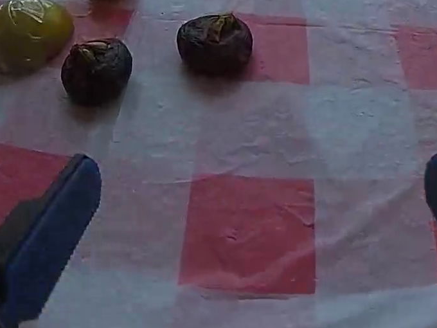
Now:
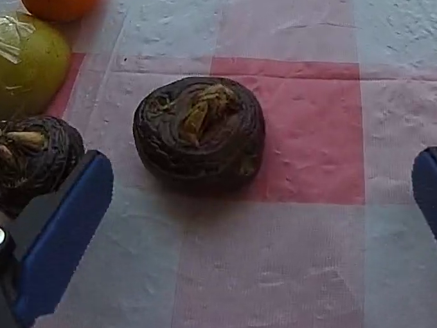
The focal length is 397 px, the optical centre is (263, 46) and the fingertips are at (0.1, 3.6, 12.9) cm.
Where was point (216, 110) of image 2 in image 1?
[229, 25]
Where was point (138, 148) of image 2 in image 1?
[179, 47]
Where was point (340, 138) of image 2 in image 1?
[294, 52]
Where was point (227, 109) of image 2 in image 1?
[234, 25]
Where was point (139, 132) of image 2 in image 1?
[182, 38]
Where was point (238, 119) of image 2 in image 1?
[240, 33]
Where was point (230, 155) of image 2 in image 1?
[234, 47]
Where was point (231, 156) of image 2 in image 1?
[235, 48]
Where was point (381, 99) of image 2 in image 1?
[318, 35]
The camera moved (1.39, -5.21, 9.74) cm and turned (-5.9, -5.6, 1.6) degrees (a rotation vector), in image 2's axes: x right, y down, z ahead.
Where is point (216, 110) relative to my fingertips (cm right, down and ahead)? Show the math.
In image 1: (229, 25)
Lens distortion: small
With the camera's turn undone = (229, 25) rotated by (5.9, 5.6, -1.6) degrees = (267, -16)
Shift in y = -16 - 110 = -126 px
Pixels from centre = -16 - 46 = -62 px
Depth = (focal length * move down - pixels from centre * move ahead) / shift = (397 * (-5.21) - (-62) * 9.74) / (-126) = (-2068.37 - (-603.88)) / (-126) = -1464.49 / (-126) = 11.6 cm
Right of the camera = (x - centre x) * depth / focal length = (216 - 263) * 11.6 / 397 = -1.4 cm
Down from the camera = (y - centre y) * depth / focal length = (110 - 46) * 11.6 / 397 = 1.9 cm
From the fingertips = (right, down, depth) - fingertips = (-1.4, 1.9, 11.6) - (0.1, 3.6, 12.9) = (-1.5, -1.7, -1.3) cm
Between the fingers? no
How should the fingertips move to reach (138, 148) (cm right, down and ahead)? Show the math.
In image 1: (179, 47)
Lens distortion: significant, but it mostly cancels in the depth
With the camera's turn undone = (179, 47) rotated by (5.9, 5.6, -1.6) degrees = (218, 8)
Shift in y = 8 - 148 = -140 px
Pixels from centre = 8 - 46 = -38 px
Depth = (focal length * move down - pixels from centre * move ahead) / shift = (397 * (-5.21) - (-38) * 9.74) / (-140) = (-2068.37 - (-370.12)) / (-140) = -1698.25 / (-140) = 12.1 cm
Right of the camera: about -4.1 cm
Down from the camera: about 3.3 cm
From the fingertips = (right, down, depth) - fingertips = (-4.1, 3.3, 12.1) - (0.1, 3.6, 12.9) = (-4.2, -0.3, -0.8) cm
Between the fingers? maybe
